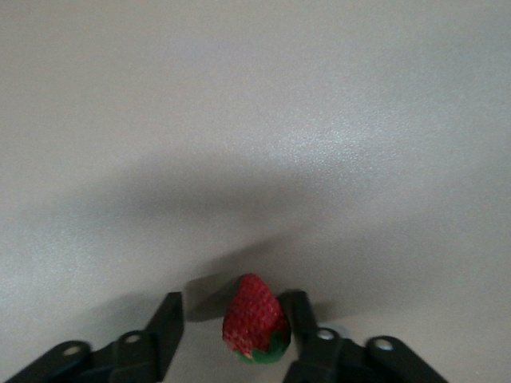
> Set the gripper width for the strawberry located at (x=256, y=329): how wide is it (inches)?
The strawberry located at (x=256, y=329): about 1.2 inches.
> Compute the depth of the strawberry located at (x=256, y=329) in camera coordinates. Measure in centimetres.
That's 13.4 centimetres.
